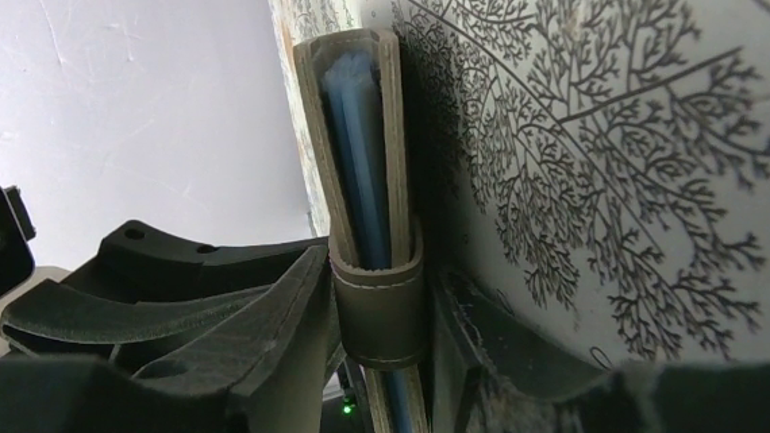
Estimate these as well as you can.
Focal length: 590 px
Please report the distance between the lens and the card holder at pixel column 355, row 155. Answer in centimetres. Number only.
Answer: 11.8
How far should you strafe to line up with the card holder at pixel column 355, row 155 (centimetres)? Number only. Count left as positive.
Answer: 0.4
